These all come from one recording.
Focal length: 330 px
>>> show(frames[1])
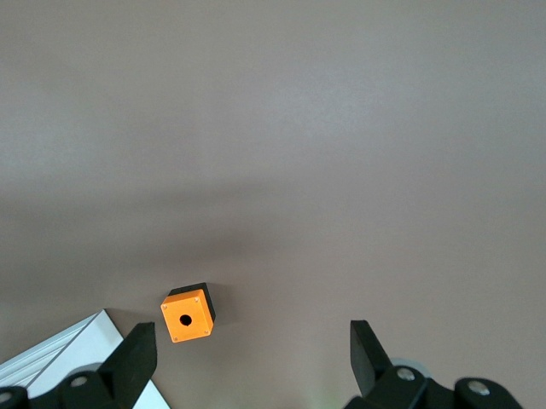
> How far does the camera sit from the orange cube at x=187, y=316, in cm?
Roughly 59.4 centimetres.
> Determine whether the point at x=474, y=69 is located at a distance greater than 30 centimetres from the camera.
Yes.
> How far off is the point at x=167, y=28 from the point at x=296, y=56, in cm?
Roughly 22.1 centimetres.
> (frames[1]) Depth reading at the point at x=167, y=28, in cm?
Roughly 55.0 centimetres.
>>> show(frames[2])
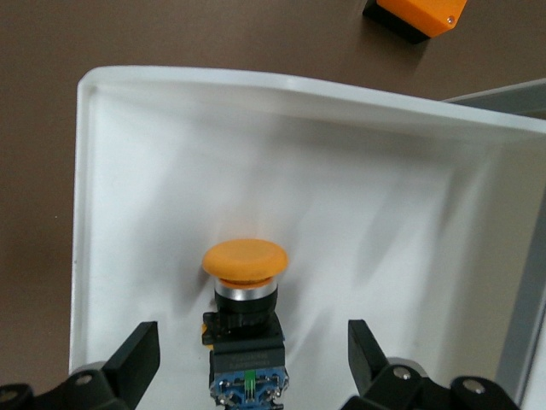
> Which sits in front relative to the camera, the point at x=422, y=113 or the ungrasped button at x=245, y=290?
The point at x=422, y=113.
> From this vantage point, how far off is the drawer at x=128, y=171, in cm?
Roughly 15.0 centimetres.
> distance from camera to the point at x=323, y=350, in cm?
Roughly 18.8 centimetres.
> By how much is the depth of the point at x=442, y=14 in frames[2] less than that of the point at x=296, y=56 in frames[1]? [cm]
24.0 centimetres.
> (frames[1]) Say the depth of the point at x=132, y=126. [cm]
Roughly 57.9 centimetres.
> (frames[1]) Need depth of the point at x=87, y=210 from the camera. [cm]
Roughly 60.7 centimetres.
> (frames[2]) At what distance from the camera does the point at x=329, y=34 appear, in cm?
Roughly 36.0 centimetres.
